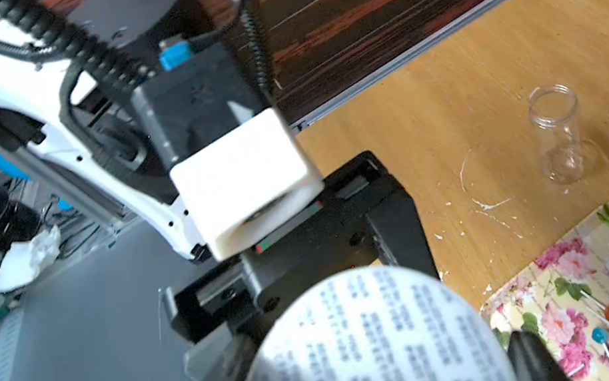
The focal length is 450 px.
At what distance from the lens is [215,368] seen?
0.281 ft

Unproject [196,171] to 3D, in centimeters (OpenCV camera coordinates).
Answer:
(-2.6, -0.5, 11.7)

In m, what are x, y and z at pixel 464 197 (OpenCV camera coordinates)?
(0.217, 0.008, 0.586)

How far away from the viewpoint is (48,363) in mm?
798

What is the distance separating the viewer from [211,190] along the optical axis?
115 millimetres

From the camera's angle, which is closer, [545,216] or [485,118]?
[545,216]

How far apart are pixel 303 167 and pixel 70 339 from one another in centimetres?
80.0

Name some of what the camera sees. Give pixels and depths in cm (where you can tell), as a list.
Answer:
- empty clear jar [558,131]
- tray [574,256]: 47.8 cm

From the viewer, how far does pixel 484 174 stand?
588 millimetres

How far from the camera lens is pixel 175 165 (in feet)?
0.390

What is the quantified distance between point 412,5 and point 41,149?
62.1cm

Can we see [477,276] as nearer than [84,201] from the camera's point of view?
Yes

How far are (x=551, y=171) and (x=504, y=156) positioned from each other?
73mm

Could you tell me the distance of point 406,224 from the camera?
6.95 inches

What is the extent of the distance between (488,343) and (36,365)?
870 mm

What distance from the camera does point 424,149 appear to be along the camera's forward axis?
2.153 feet

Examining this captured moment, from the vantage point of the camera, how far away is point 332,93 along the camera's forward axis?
2.866 ft

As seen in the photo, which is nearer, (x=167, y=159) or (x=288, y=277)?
(x=167, y=159)
